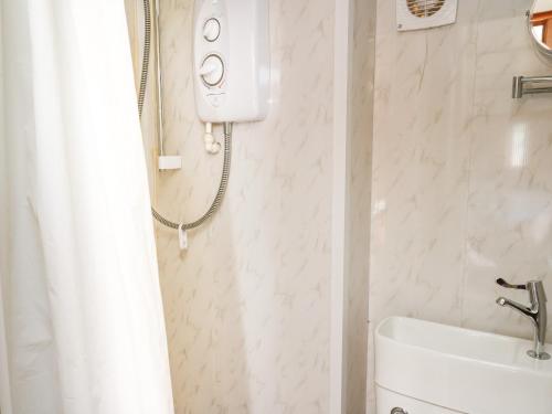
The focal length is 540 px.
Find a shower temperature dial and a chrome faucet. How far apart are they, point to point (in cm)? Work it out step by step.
Shower temperature dial: pixel (212, 70), depth ≈ 111.5 cm
Chrome faucet: pixel (531, 312), depth ≈ 94.5 cm
Offset across the image ≈ 74.0 cm
Depth offset = 111.5 - 94.5 = 17.0 cm
Total distance = sqrt(offset across the image^2 + depth offset^2) = sqrt(74.0^2 + 17.0^2) = 75.9 cm
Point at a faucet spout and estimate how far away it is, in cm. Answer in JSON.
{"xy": [517, 307], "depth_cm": 94.9}
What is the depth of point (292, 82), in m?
1.076
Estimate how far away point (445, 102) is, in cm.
107.3
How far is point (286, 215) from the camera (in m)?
1.111
